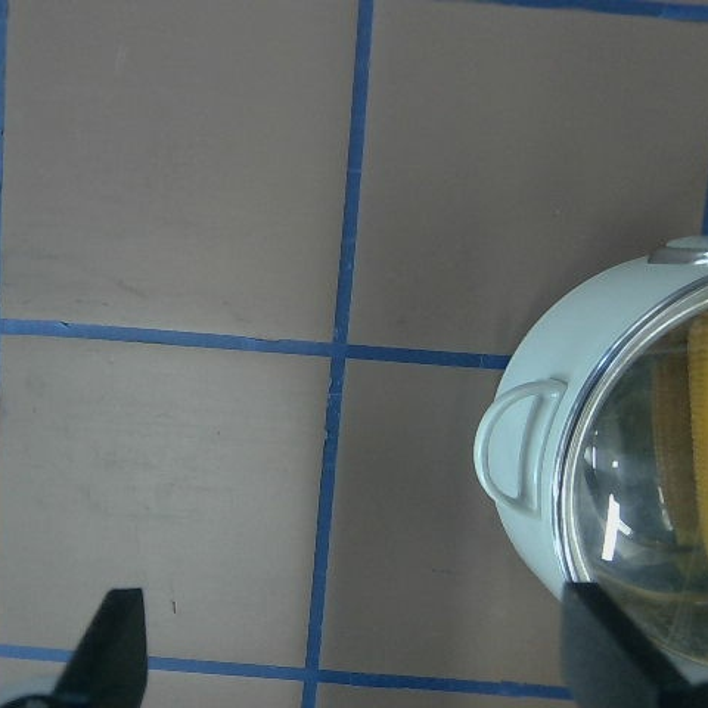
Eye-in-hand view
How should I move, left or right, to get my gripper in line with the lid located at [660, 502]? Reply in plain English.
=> From the hand's current position, the lid located at [660, 502] is to the right.
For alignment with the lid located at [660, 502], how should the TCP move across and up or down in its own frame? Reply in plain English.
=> The alignment correction needed for the lid located at [660, 502] in the gripper's own frame is 8.6 inches to the right and 2.5 inches down.
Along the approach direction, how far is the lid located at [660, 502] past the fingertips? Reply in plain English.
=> Projected onto the approach axis, the distance from the fingertips to the lid located at [660, 502] comes to 10.4 inches.
